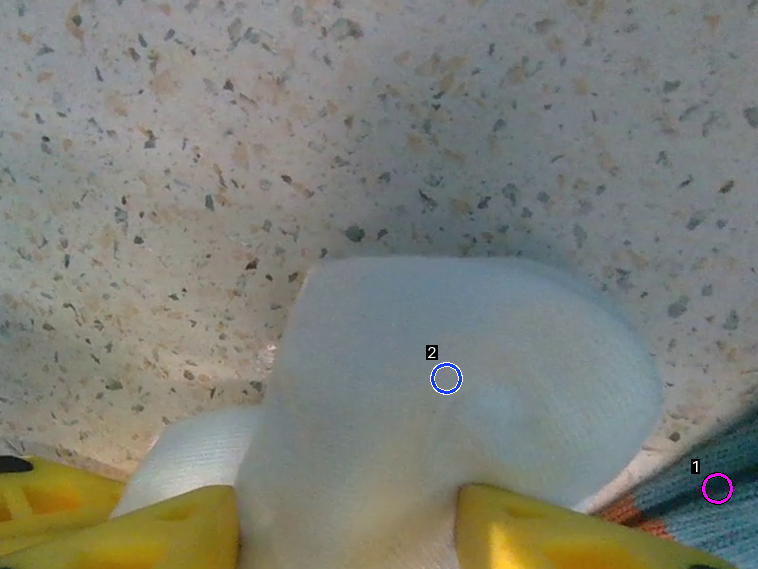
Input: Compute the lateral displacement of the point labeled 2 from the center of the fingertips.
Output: 17 mm to the right.
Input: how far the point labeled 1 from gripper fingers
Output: 74 mm.
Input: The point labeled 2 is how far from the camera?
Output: 90 mm.
